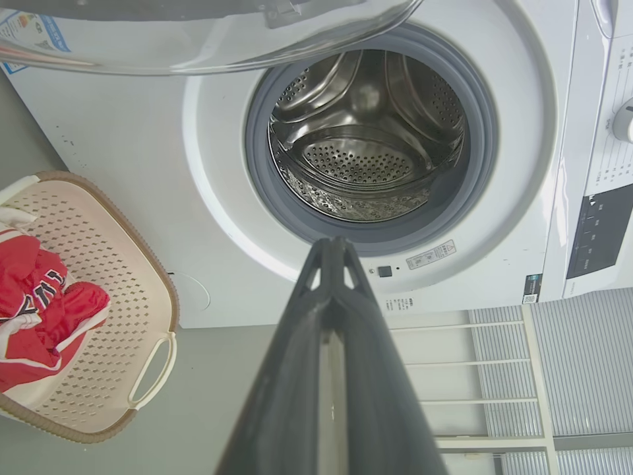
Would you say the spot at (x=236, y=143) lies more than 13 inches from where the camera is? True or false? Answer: true
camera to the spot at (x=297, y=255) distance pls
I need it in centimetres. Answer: Its depth is about 56.7 centimetres.
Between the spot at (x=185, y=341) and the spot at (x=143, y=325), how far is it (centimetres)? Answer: About 25.7 centimetres apart.
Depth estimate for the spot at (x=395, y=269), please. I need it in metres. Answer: The camera is 0.555 metres from the spot at (x=395, y=269).
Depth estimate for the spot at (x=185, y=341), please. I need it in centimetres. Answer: Looks like 76.7 centimetres.
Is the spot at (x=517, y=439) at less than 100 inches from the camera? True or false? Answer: true
